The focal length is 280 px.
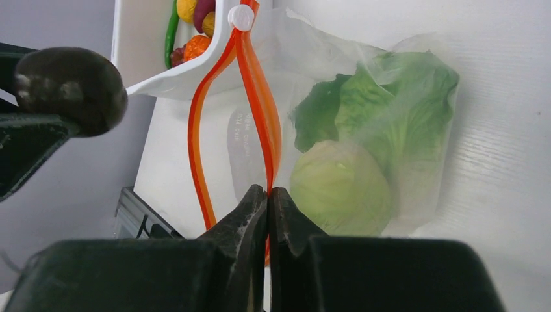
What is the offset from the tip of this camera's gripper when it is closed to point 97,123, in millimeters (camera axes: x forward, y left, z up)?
(33, 113, 39)

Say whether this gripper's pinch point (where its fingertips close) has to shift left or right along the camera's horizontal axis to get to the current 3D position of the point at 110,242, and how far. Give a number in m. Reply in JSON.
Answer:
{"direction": "left", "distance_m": 0.017}

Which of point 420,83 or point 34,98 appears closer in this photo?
point 34,98

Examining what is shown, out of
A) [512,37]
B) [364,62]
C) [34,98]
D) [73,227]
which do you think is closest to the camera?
[34,98]

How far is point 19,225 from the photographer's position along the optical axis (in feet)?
2.091

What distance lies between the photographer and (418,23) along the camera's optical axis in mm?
345

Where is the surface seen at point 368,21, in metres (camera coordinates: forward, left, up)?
(0.384, -0.132, 0.185)

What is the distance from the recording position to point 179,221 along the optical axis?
0.611 m

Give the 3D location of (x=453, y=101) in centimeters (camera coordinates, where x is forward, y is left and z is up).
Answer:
(31.2, -20.2, 6.0)

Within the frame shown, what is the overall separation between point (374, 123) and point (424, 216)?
0.123 metres

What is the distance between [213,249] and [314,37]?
41.9 centimetres

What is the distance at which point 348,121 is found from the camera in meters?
0.323

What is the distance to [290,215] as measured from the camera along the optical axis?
0.099m

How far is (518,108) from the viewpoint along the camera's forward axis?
280 millimetres

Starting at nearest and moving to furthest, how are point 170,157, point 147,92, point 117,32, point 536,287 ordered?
1. point 536,287
2. point 147,92
3. point 117,32
4. point 170,157

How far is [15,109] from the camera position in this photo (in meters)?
0.215

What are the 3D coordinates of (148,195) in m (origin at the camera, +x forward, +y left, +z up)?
(0.698, 0.312, -0.103)

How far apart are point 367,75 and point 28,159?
34.5 cm

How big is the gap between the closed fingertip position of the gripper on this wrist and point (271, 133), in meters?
0.030

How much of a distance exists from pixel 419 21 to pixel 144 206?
0.683m

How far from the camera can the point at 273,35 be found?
0.437 m

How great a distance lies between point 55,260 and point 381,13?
433 mm

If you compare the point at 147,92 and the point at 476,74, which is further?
the point at 147,92

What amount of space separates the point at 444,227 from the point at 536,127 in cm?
13.2

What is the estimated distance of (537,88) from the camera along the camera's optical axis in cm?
27.3

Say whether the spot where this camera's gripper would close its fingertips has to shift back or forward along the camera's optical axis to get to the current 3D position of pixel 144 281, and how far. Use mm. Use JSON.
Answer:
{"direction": "back", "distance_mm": 119}

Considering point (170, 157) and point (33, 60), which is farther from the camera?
point (170, 157)
